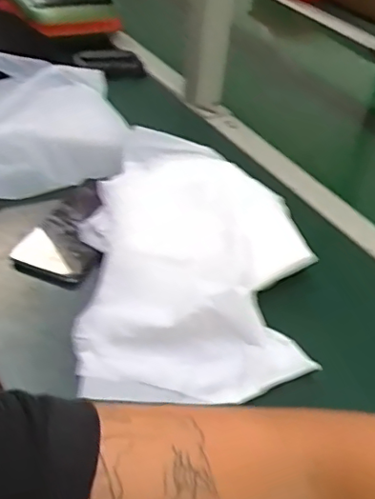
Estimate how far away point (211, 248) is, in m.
0.565
